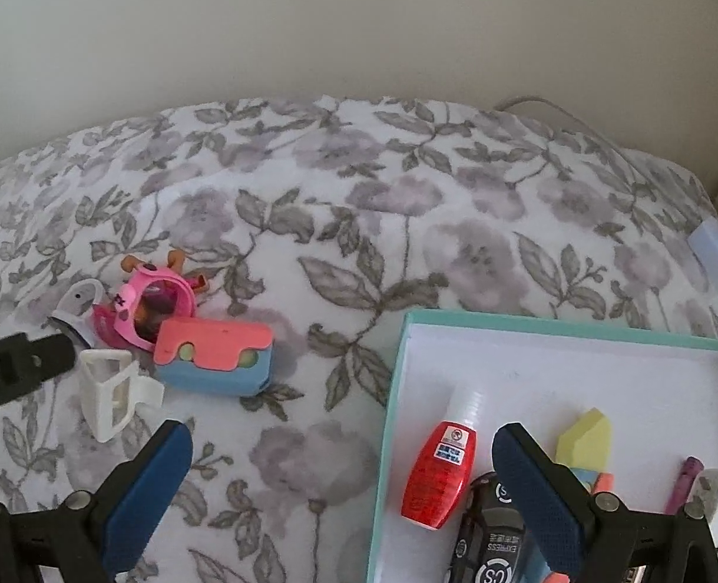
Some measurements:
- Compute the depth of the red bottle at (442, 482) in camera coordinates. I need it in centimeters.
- 14.9 centimeters from the camera.
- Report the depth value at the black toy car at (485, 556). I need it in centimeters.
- The black toy car at (485, 556) sits about 12.1 centimeters away.
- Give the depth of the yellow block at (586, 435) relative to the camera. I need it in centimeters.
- That's 15.7 centimeters.
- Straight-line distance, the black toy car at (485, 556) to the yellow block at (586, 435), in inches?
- ~3.4 inches
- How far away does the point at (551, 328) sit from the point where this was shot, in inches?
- 7.3 inches or so.
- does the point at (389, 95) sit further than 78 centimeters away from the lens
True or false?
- False
